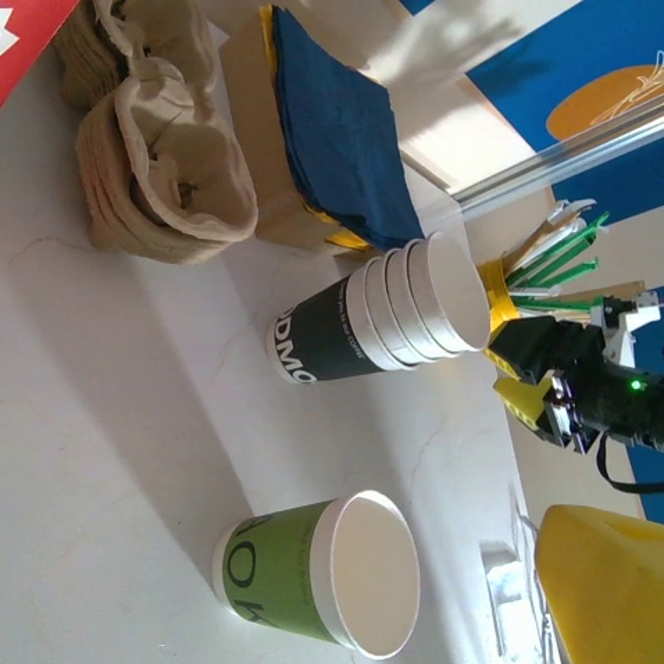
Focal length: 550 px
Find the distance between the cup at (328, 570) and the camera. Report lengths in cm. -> In camera coordinates, the cup at (328, 570) has a depth of 28 centimetres.
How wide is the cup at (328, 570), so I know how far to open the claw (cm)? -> A grasp on the cup at (328, 570) requires a jaw opening of about 8 centimetres.
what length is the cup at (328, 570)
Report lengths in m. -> The span of the cup at (328, 570) along its longest direction is 0.12 metres.
